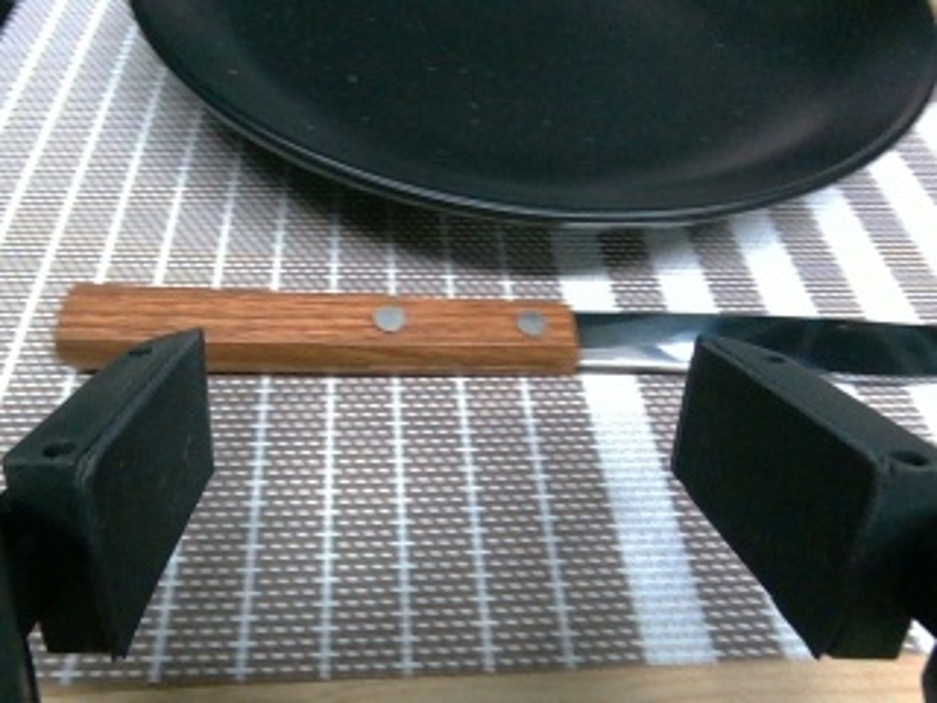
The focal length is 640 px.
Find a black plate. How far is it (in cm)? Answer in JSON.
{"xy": [543, 89], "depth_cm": 16.9}
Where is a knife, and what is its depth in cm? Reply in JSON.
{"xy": [317, 332], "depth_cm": 11.9}
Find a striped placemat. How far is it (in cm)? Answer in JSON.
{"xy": [396, 499], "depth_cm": 11.2}
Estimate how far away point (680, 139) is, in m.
0.157
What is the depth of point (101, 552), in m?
0.063
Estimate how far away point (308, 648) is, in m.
0.098
